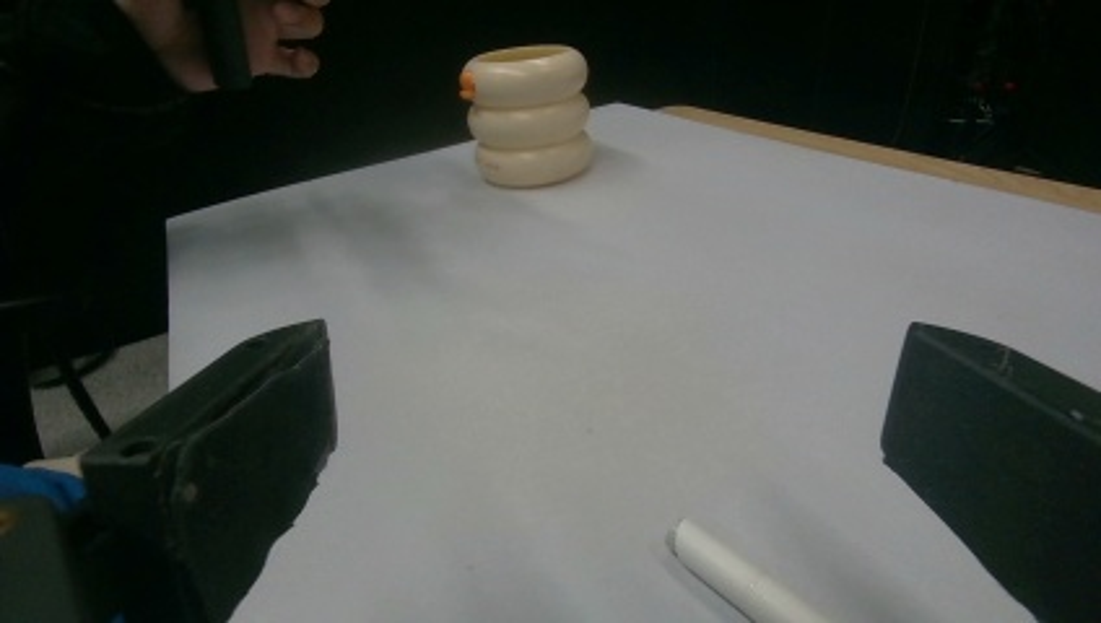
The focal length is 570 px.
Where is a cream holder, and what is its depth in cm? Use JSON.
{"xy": [520, 84], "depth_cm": 42.9}
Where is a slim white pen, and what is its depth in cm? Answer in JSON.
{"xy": [743, 587], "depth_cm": 15.8}
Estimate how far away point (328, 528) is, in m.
0.20
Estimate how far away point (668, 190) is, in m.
0.44
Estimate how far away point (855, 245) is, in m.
0.34
